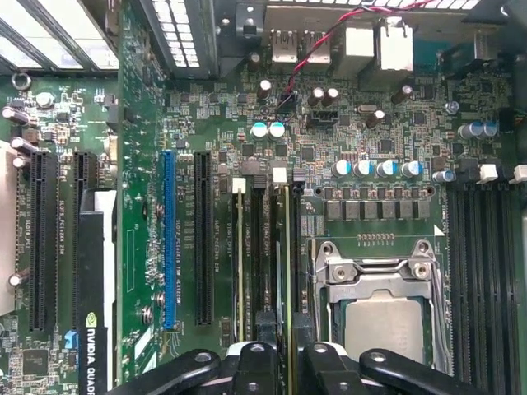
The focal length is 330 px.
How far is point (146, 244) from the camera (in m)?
0.13
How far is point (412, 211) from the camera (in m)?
0.18
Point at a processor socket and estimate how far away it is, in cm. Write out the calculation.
Position in the image: (383, 313)
Opposite edges: (325, 307), (442, 305)
Size in pixels = sqrt((442 - 325)**2 + (307 - 305)**2) = 117 px
Real size ~ 6.7 cm
Distance from the camera = focal length * real size / size in pixels = 330 * 6.7 / 117 = 18.9 cm
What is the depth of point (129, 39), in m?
0.11
